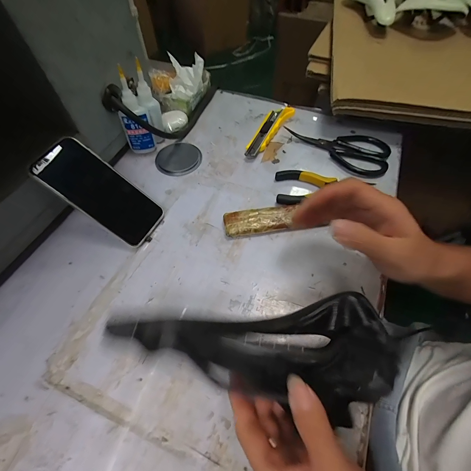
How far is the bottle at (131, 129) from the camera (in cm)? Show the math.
Edge pixels: (118, 65), (148, 152)
Actual span across the view ≈ 15.3 cm
Span in the image = sqrt((148 - 118)^2 + (152 - 65)^2) = 92 px
Focal length ≈ 260 px
Distance from the camera = focal length * actual span / span in the image = 260 * 15.3 / 92 = 43.2 cm
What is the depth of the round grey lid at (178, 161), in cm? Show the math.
Edge pixels: (155, 159), (201, 159)
Actual span across the view ≈ 8.4 cm
Span in the image = 201 - 155 = 46 px
Distance from the camera = focal length * actual span / span in the image = 260 * 8.4 / 46 = 47.5 cm
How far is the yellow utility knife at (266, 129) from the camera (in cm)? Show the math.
Edge pixels: (287, 106), (245, 156)
Actual span across the view ≈ 12.4 cm
Span in the image = sqrt((287 - 245)^2 + (156 - 106)^2) = 65 px
Distance from the camera = focal length * actual span / span in the image = 260 * 12.4 / 65 = 49.6 cm
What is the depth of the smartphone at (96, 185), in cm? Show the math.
Edge pixels: (46, 151), (152, 231)
Actual span across the view ≈ 18.2 cm
Span in the image = sqrt((152 - 46)^2 + (231 - 151)^2) = 133 px
Distance from the camera = focal length * actual span / span in the image = 260 * 18.2 / 133 = 35.6 cm
